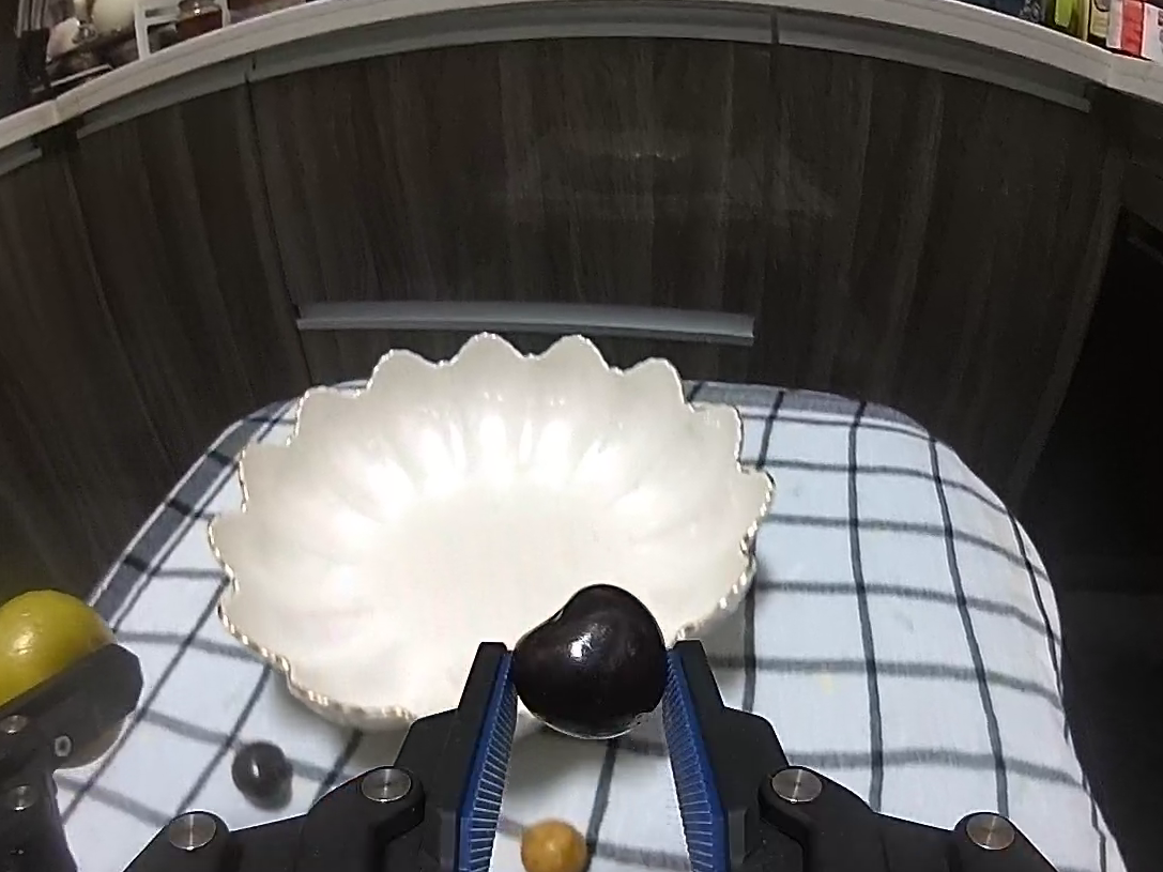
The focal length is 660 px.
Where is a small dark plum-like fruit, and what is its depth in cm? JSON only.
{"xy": [588, 671], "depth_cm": 11.2}
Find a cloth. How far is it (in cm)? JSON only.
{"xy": [891, 637], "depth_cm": 31.2}
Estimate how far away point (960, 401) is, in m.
0.724
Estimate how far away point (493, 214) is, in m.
0.683
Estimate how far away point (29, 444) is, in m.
0.703
